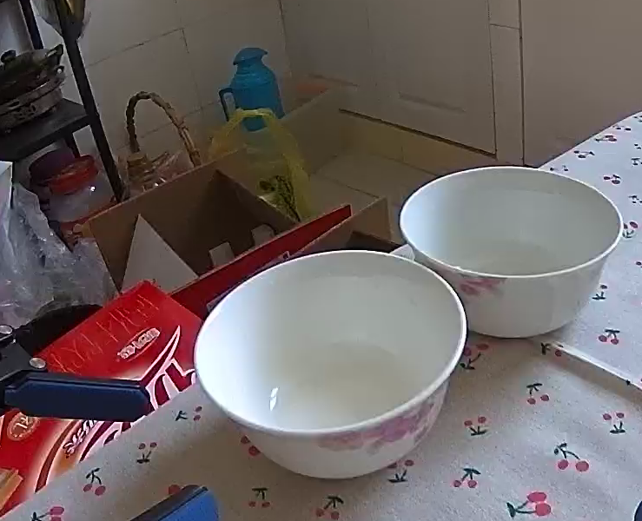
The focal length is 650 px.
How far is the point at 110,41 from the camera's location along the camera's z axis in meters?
1.598

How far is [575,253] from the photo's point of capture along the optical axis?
12.73 inches

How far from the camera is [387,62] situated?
5.342 ft

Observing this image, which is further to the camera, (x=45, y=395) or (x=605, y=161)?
(x=605, y=161)

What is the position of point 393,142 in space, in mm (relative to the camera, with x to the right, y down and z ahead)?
(190, -320, 1732)

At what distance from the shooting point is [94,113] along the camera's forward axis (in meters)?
1.314

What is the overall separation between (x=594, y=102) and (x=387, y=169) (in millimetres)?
654

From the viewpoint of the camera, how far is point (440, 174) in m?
1.638

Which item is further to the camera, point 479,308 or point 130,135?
point 130,135

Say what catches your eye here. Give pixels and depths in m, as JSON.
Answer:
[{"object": "red box", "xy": [135, 333], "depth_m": 0.625}]

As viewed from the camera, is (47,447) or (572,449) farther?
(47,447)

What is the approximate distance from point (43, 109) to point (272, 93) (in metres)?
0.607

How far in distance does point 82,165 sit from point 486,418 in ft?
4.324

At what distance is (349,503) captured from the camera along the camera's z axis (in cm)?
25.4

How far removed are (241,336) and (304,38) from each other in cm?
170.5

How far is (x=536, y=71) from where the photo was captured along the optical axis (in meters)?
1.264

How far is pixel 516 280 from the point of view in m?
0.267

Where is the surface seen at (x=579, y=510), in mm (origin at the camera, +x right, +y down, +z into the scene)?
(101, 99, 229)
